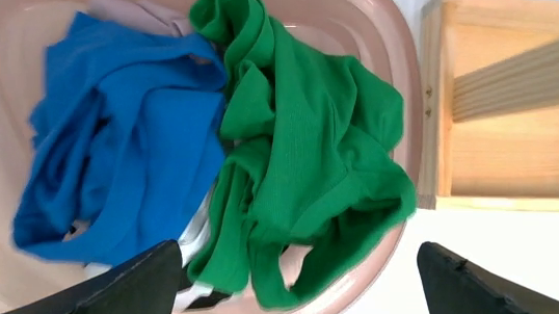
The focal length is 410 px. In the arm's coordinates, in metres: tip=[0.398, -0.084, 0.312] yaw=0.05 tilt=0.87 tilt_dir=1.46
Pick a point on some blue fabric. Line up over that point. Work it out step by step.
Blue fabric: pixel (125, 122)
Spot straight below the gripper: (261, 217)
Offset right in the picture ~ -0.101 m
Offset up in the picture ~ 0.069 m
Picture right, in the arm's axes = (cos(yaw), sin(yaw)) = (cos(0.05), sin(0.05)) = (0.999, 0.050)
Picture up, in the arm's axes = (-sin(yaw), cos(yaw)) = (-0.050, 0.999)
Move = offset right * picture right + offset up * picture up = -0.101 * (0.999, 0.050) + 0.069 * (-0.050, 0.999) = (-0.104, 0.064) m
Target = tip + move = (0.398, -0.084) + (-0.104, 0.064) = (0.294, -0.020) m
Distance to move = sqrt((-0.104)**2 + 0.064**2) = 0.122 m
Lined up to begin with (within 0.02 m)? 0.122 >= 0.02, so no
